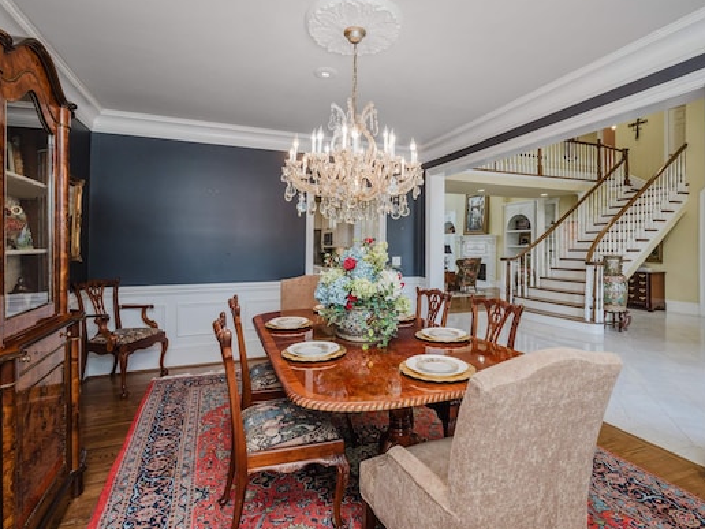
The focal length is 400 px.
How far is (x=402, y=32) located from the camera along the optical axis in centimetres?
246

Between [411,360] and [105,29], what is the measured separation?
8.96ft

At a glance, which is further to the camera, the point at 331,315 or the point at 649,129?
the point at 649,129

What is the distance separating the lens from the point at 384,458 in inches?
56.6

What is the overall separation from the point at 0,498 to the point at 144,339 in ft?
7.99

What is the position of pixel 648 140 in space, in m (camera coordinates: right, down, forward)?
(6.70, -2.81, 8.48)

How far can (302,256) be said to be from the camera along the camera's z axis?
4891 mm

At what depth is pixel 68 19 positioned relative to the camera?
254 cm

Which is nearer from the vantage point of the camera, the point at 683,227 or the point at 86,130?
the point at 86,130

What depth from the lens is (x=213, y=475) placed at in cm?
225

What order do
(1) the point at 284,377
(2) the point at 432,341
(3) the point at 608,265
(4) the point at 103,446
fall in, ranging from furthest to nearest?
1. (3) the point at 608,265
2. (4) the point at 103,446
3. (2) the point at 432,341
4. (1) the point at 284,377

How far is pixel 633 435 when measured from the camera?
258cm

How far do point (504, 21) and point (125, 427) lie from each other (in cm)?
366

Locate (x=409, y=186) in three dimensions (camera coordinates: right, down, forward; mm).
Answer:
(426, -567, 2886)

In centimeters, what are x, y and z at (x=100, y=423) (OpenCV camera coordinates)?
(-181, 115, 303)

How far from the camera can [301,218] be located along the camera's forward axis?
16.0 feet

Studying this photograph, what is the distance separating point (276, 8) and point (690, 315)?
28.5 feet

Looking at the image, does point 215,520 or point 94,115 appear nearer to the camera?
point 215,520

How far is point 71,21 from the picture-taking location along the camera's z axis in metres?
2.55

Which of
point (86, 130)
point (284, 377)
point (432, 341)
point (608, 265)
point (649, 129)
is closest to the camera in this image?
point (284, 377)

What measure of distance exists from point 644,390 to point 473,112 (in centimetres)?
301

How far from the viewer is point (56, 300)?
205cm

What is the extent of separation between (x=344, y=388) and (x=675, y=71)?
2.71 m
